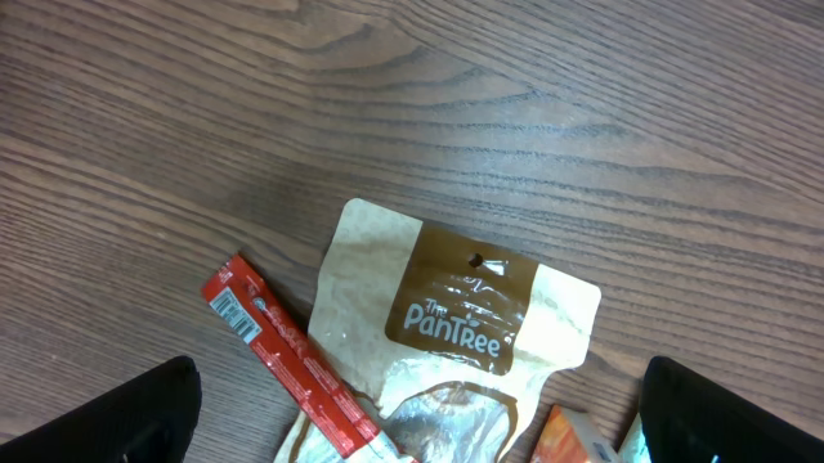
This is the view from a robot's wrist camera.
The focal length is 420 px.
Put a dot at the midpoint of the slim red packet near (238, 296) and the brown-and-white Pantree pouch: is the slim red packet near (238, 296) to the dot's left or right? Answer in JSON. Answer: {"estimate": "left"}
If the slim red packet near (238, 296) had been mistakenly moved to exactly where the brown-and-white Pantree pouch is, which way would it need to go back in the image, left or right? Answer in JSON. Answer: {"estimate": "left"}
